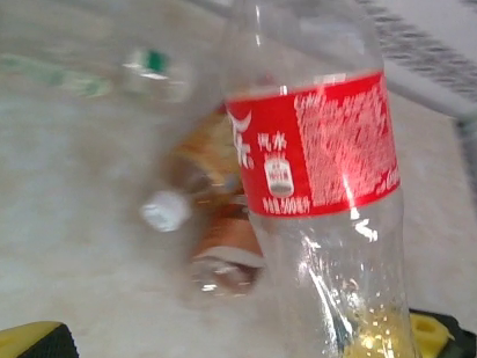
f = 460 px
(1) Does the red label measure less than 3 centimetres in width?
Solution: No
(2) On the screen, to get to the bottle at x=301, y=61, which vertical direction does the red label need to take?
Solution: up
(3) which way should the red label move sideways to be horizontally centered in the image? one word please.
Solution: left
